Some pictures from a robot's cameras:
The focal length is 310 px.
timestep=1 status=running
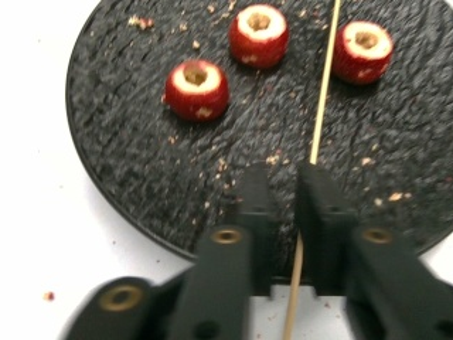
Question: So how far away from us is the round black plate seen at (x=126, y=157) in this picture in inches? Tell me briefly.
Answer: It's roughly 5.2 in from the lens.

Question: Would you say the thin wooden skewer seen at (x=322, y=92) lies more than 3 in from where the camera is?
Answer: Yep.

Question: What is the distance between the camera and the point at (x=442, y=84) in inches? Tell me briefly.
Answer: The point at (x=442, y=84) sits about 5.9 in away.

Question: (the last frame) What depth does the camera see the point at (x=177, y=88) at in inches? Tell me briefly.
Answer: Somewhere near 5.4 in.

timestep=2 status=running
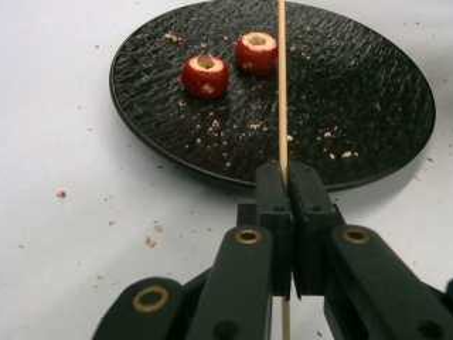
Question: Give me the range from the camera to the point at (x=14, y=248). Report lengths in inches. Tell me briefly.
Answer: I'd estimate 5.6 in.

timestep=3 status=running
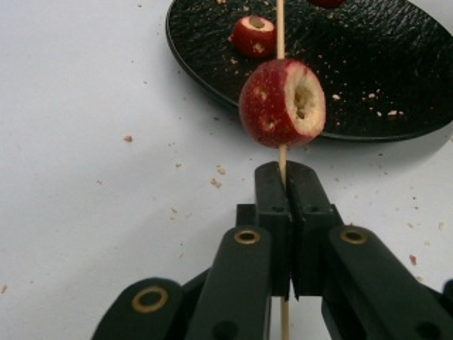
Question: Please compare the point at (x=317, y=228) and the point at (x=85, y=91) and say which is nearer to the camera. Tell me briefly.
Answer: the point at (x=317, y=228)

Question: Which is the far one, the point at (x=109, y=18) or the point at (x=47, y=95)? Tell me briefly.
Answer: The point at (x=109, y=18) is more distant.

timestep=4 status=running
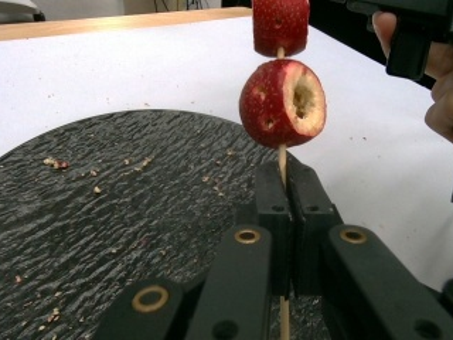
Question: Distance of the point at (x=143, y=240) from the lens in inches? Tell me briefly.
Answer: 6.9 in.

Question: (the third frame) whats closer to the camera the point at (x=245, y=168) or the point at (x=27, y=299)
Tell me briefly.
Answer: Pretty sure it's the point at (x=27, y=299).

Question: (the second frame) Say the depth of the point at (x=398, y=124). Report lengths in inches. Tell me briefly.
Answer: The camera is 7.0 in from the point at (x=398, y=124).

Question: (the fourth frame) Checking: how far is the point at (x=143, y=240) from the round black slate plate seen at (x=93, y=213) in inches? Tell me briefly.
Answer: Around 1.3 in.

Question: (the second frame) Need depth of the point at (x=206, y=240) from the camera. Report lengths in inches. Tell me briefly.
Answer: Approximately 5.8 in.

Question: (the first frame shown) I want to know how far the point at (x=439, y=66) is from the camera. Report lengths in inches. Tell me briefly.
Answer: Somewhere near 6.1 in.

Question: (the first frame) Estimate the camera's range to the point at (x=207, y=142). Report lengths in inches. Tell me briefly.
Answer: Around 5.7 in.

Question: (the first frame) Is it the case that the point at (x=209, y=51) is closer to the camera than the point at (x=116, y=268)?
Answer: Nope.

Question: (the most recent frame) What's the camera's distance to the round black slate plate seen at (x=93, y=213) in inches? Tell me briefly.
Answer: It's roughly 7.2 in from the lens.

